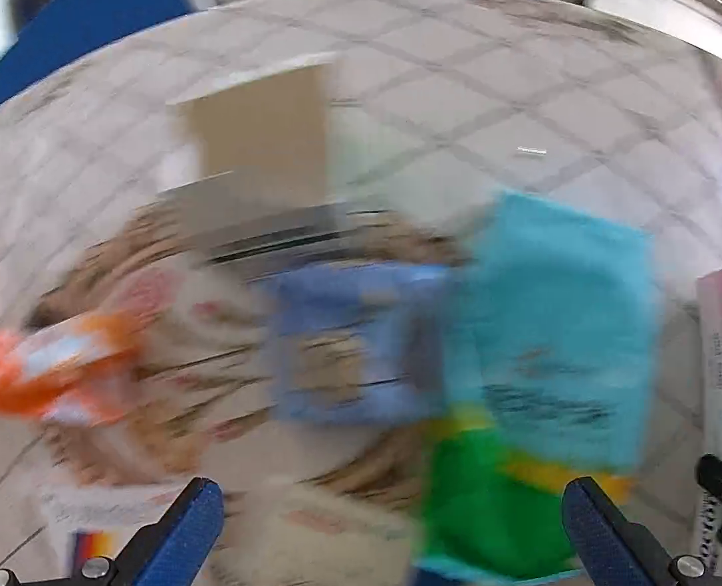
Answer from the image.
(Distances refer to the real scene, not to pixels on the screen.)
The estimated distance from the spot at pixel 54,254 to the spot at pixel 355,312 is 24cm.
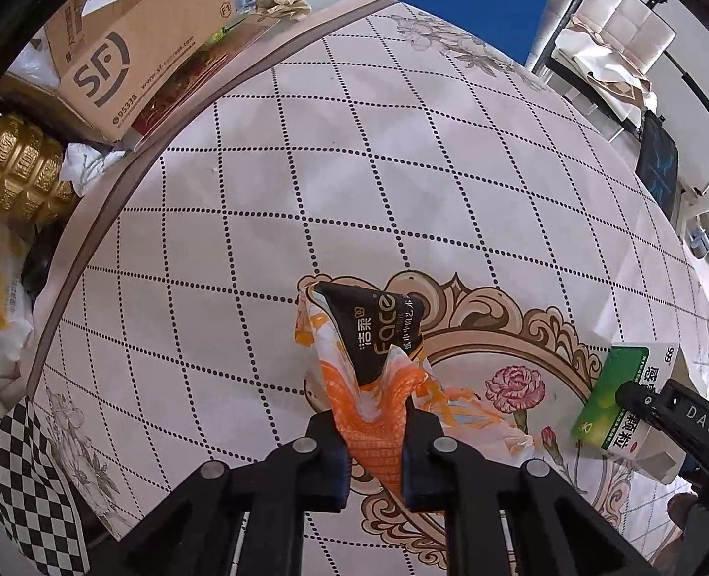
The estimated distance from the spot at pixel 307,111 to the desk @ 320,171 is 7cm.
